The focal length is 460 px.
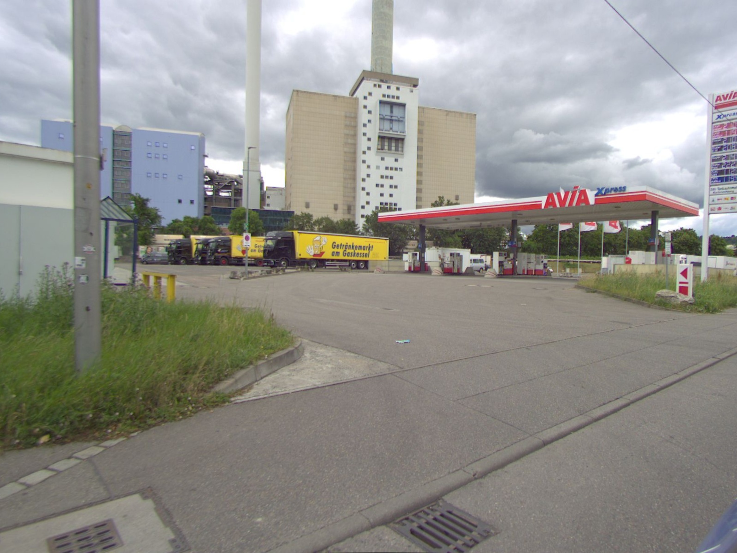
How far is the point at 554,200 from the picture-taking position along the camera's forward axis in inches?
1158

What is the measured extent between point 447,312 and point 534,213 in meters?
25.3

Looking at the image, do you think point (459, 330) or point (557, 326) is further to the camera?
point (557, 326)

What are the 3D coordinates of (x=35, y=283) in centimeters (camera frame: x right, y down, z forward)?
(-602, 12, 850)

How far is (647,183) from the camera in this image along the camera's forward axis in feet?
82.5

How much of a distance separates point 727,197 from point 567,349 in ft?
70.4

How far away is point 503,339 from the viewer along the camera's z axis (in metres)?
8.33

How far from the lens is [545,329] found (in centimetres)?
966

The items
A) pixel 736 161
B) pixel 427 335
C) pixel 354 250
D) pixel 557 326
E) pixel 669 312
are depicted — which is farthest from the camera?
pixel 354 250

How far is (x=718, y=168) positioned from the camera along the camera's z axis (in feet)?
74.5

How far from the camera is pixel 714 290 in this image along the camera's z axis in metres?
16.8

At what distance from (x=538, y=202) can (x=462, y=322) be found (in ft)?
73.5

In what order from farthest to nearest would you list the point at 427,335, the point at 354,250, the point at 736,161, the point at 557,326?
the point at 354,250 > the point at 736,161 > the point at 557,326 > the point at 427,335

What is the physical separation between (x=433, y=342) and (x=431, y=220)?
120 ft

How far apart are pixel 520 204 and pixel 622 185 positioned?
680cm

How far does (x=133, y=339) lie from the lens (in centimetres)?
495

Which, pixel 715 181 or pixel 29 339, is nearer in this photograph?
pixel 29 339

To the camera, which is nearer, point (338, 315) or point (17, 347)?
point (17, 347)

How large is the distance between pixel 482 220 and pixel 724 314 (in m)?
29.5

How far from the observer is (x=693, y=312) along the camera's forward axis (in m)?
14.2

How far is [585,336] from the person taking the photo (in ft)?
29.1

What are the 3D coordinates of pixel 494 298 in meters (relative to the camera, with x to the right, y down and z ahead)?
(4.75, 0.82, 17.12)

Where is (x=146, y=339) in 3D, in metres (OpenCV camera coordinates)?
(-2.36, 0.65, 4.95)
